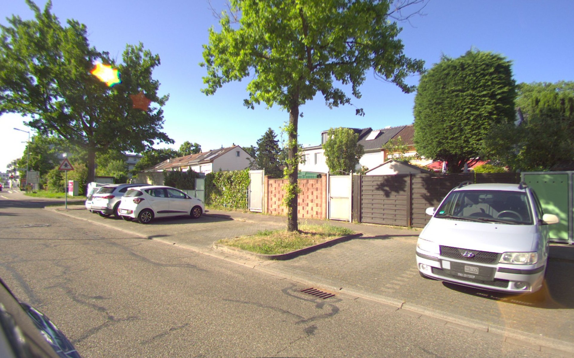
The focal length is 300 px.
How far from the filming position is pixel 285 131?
8602 mm

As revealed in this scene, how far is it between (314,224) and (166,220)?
630cm

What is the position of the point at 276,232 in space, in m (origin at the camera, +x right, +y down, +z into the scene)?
(-0.21, 2.04, 11.47)

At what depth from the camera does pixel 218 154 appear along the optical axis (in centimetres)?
5552

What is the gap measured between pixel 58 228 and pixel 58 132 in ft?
38.3

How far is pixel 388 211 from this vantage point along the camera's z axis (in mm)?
10793

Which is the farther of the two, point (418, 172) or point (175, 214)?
point (175, 214)

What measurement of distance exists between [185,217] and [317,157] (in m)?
23.0

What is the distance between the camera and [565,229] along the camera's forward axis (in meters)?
4.49

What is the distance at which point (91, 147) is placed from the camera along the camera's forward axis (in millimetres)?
21885

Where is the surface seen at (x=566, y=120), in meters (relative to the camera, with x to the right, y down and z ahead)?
(9.66, -1.90, 10.16)

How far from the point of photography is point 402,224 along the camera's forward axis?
10.5 meters

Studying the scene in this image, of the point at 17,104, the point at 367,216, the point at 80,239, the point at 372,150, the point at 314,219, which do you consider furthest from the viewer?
the point at 372,150

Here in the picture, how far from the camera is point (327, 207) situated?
1245 cm

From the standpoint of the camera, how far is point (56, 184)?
3748cm

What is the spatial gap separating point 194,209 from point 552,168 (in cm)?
1395

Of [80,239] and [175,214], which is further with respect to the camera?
[175,214]

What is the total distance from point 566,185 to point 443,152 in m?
7.29

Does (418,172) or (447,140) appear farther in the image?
(447,140)

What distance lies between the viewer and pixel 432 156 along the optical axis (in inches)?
601

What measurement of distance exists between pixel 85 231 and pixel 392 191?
1175 centimetres

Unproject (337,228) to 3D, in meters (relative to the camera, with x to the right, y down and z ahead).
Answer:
(2.22, 1.95, 11.95)

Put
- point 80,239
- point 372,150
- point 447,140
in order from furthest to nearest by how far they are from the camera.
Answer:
point 372,150 → point 447,140 → point 80,239
